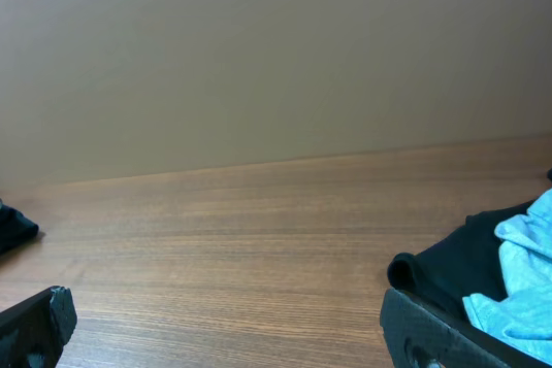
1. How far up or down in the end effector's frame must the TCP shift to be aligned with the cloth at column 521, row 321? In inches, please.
down by 4.9
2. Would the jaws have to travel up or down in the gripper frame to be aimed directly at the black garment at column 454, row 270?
down
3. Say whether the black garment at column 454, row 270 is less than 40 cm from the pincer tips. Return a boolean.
true
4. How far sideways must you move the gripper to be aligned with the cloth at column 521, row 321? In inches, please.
right by 8.5
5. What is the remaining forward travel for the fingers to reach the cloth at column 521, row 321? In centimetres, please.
10.9
